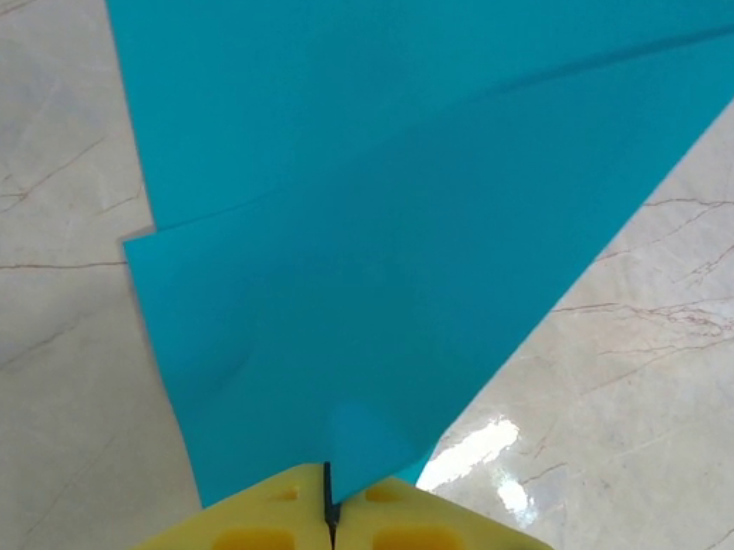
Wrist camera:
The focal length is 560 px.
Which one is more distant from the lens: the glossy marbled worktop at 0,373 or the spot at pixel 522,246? The spot at pixel 522,246.
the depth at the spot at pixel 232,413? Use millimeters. 101mm.
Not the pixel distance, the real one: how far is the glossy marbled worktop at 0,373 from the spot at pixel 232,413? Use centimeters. 4.0cm.
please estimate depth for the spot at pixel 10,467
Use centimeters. 8.8cm.
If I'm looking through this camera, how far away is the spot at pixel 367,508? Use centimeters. 7.3cm.
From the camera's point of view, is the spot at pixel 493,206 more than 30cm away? No.
